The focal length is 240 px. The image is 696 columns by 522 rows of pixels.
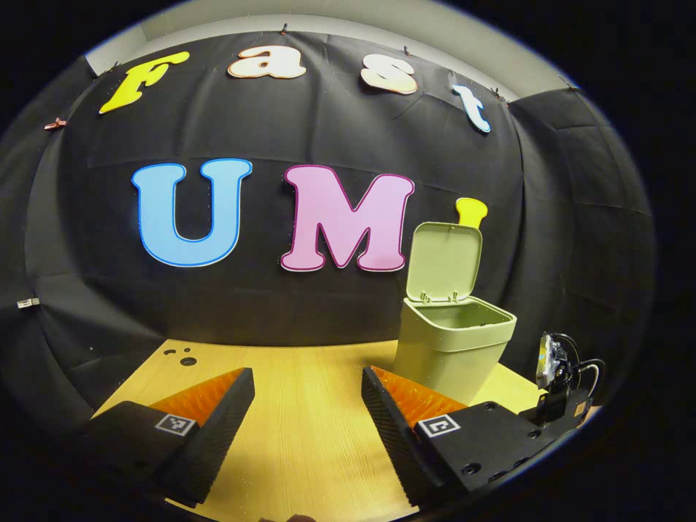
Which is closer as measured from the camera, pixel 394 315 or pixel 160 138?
pixel 160 138

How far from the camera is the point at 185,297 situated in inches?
20.56

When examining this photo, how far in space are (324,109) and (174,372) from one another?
3.048 ft

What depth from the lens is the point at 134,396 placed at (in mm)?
278

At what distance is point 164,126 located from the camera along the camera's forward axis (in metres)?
0.371

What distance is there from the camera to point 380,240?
0.627 meters

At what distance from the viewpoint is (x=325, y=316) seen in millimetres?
666

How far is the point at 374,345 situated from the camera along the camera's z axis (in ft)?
2.440

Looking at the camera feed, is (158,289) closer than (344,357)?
Yes

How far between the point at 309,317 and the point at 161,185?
587mm

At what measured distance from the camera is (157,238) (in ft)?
1.429

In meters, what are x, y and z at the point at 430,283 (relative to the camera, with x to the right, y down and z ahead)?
(0.192, 0.057, 0.511)

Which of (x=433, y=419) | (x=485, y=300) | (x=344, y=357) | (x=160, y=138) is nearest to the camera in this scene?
(x=433, y=419)

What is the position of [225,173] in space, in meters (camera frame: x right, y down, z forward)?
(-0.283, -0.244, 0.462)

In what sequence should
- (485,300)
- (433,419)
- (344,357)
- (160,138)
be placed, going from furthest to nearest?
1. (485,300)
2. (344,357)
3. (160,138)
4. (433,419)

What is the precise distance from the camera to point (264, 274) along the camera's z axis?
1.860 ft

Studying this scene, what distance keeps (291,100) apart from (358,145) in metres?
0.235

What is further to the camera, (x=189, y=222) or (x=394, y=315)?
(x=394, y=315)

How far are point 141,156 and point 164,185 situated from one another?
0.143 meters

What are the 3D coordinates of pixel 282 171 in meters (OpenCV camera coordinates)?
(-0.150, -0.249, 0.508)

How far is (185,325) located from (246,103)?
769mm

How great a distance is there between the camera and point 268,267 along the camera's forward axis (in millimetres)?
564

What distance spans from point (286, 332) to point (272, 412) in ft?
0.993
